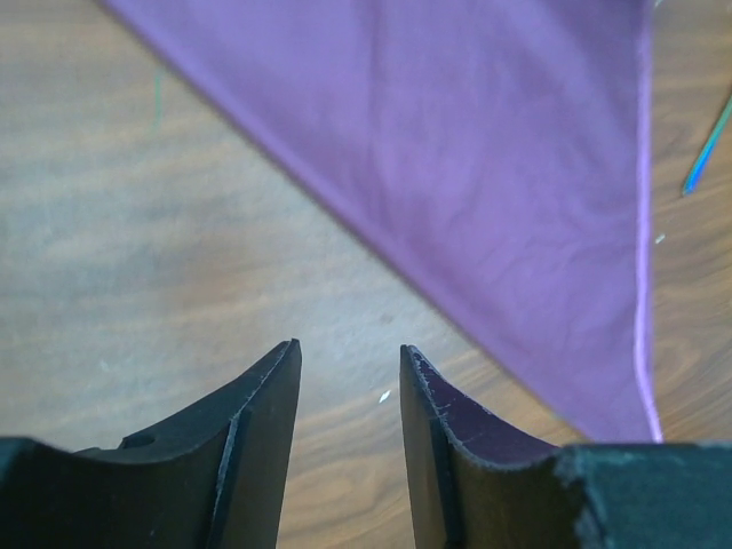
Q: How far does pixel <70, 288> sit from pixel <383, 453> (meters)?
A: 0.221 metres
Q: Is pixel <360, 352> in excess of 0.1 metres from the lens?
A: Yes
Q: Which is nearer to the camera, would you say: pixel <423, 469> or pixel <141, 92>?
A: Pixel <423, 469>
Q: What's the range from the camera to pixel <70, 288> (meters)?
A: 0.238 metres
Q: Which of these two is further from the camera: pixel <415, 432>, pixel <588, 42>?
A: Pixel <588, 42>
